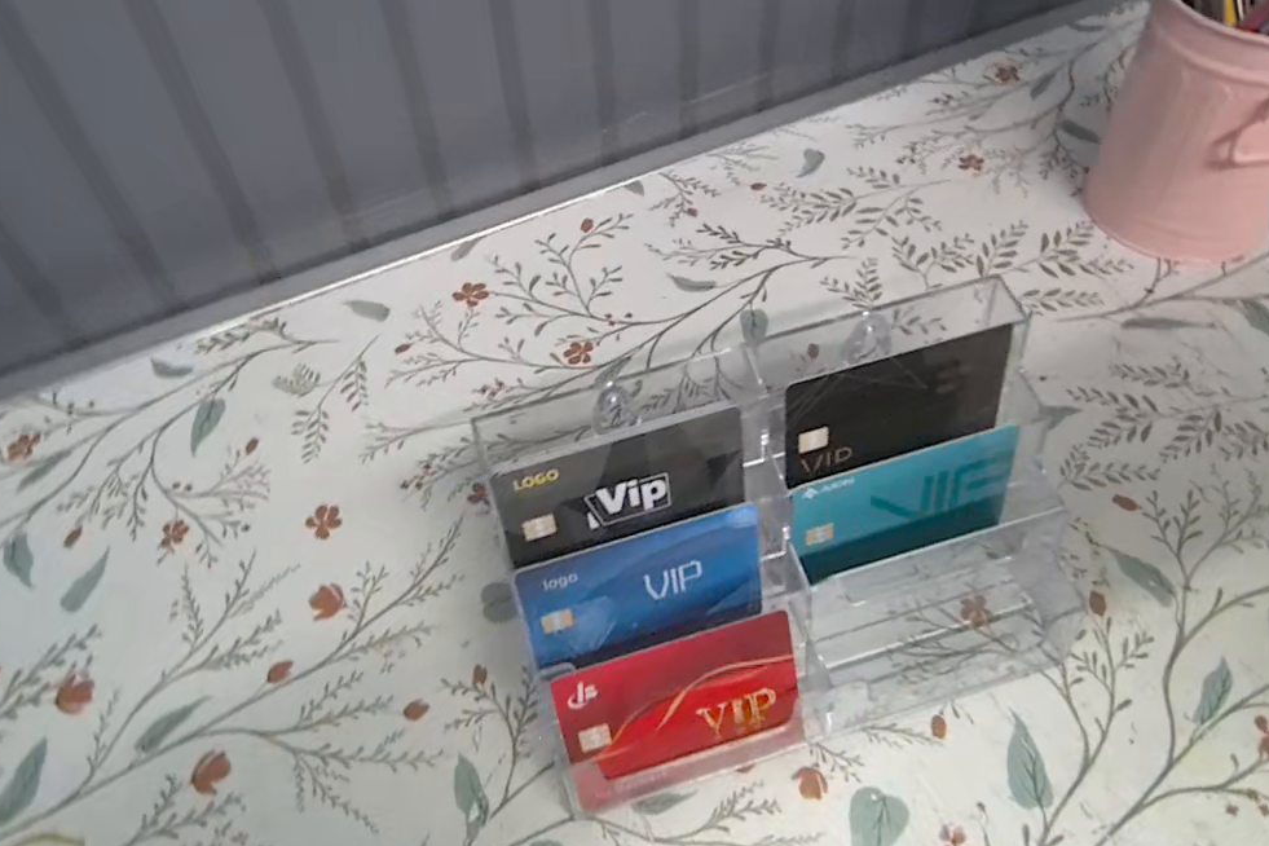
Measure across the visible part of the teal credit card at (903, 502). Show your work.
True span ~ 8.6 cm
Edge pixels: (794, 537), (1013, 469)
Apparent span = sqrt((1013 - 794)**2 + (537 - 469)**2) = 229 px
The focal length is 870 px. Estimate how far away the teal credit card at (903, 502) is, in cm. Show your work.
Distance = focal length * true span / apparent span = 870 * 8.6 / 229 = 32.7 cm
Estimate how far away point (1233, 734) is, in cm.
31.4
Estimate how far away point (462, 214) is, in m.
0.558
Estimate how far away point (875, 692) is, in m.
0.332
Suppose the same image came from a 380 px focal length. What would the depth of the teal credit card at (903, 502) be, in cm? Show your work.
Distance = focal length * true span / apparent span = 380 * 8.6 / 229 = 14.3 cm
